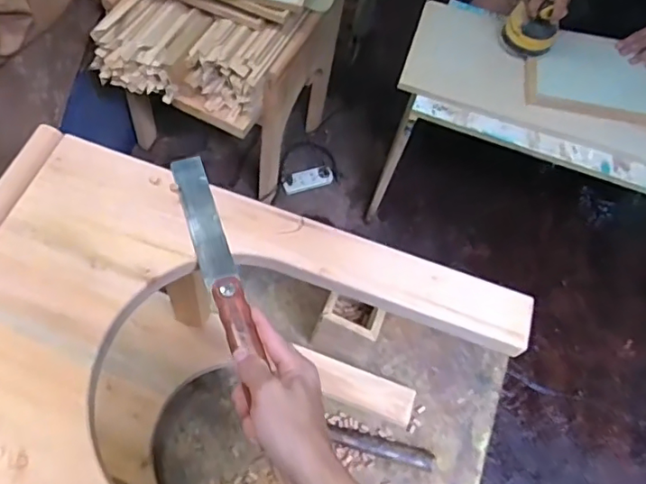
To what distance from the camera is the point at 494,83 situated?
1.308 meters

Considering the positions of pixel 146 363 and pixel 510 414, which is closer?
pixel 146 363

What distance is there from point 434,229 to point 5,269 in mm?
1363

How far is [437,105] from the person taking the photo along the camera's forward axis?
133.9 centimetres

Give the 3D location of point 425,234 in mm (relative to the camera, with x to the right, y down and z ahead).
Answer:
(305, -25, 1741)

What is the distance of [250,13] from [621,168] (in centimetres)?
92.0

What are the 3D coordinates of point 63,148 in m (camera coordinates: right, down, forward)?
(-0.288, -0.104, 0.593)

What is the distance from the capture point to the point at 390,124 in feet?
6.795

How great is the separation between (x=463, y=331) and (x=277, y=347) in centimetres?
18.7

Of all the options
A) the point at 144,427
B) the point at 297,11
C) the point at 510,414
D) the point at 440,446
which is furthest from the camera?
the point at 510,414

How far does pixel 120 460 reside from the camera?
0.843 m

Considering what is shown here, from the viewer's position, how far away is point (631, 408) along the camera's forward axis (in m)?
1.598

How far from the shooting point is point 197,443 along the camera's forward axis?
919 mm

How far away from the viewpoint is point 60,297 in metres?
0.515

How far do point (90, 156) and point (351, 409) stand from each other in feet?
2.086

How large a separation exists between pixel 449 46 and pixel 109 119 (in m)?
0.989

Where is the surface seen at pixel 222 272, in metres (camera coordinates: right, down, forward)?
(-0.101, 0.030, 0.548)

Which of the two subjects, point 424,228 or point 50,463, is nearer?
point 50,463

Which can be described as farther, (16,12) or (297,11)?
(297,11)

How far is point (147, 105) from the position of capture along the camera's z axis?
1.723 m

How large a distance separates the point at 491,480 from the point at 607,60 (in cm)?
113.1

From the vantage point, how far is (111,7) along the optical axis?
1.328m

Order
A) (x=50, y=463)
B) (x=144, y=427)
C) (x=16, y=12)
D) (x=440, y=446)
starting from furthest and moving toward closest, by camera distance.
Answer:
(x=16, y=12) > (x=440, y=446) > (x=144, y=427) > (x=50, y=463)
